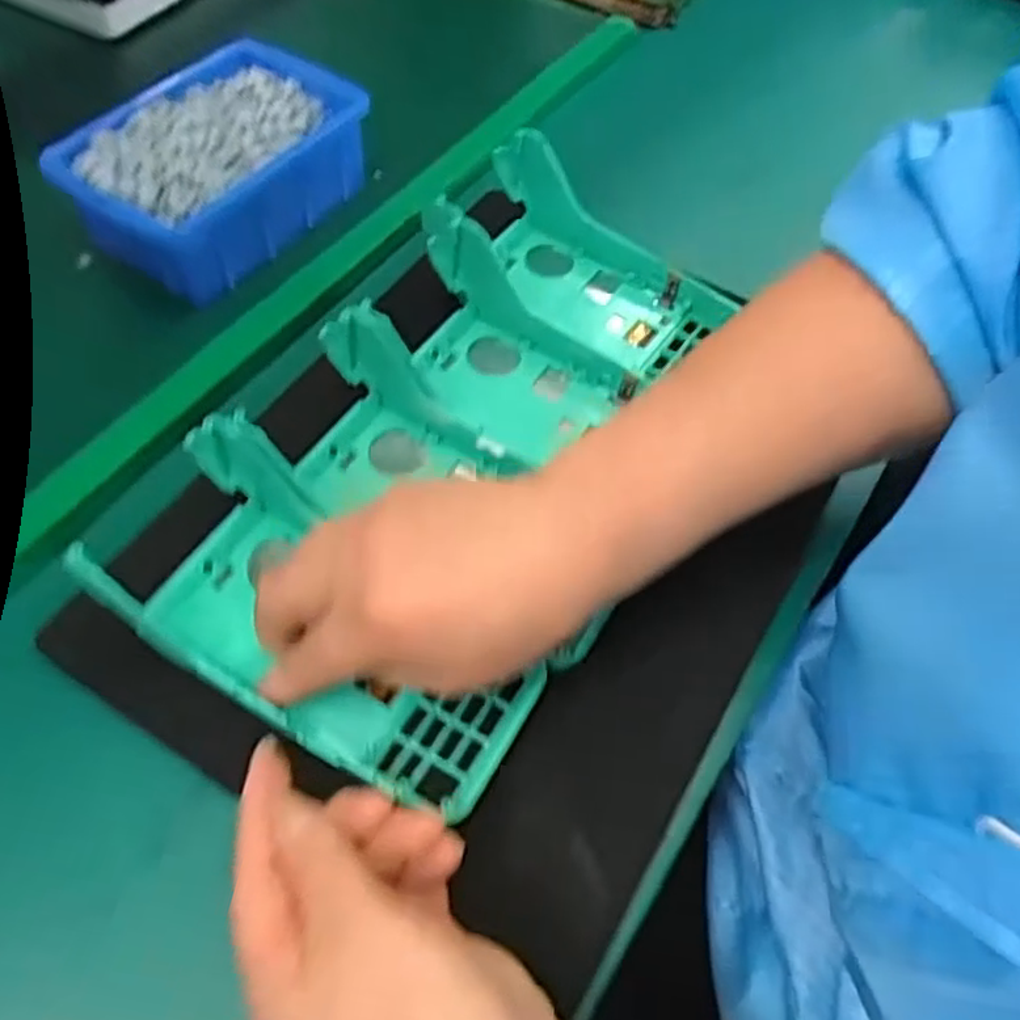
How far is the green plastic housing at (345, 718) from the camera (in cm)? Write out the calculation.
Opposite edges: (186, 445), (520, 728)
True span: about 17.0 cm
Apparent span = sqrt((520 - 186)^2 + (728 - 445)^2) = 438 px
Focal length: about 820 px
Depth = focal length * true span / apparent span = 820 * 17.0 / 438 = 31.8 cm
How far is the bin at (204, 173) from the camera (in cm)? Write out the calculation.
Opposite edges: (100, 249), (340, 76)
True span: about 16.0 cm
Apparent span = sqrt((340 - 100)^2 + (249 - 76)^2) = 296 px
Depth = focal length * true span / apparent span = 820 * 16.0 / 296 = 44.3 cm
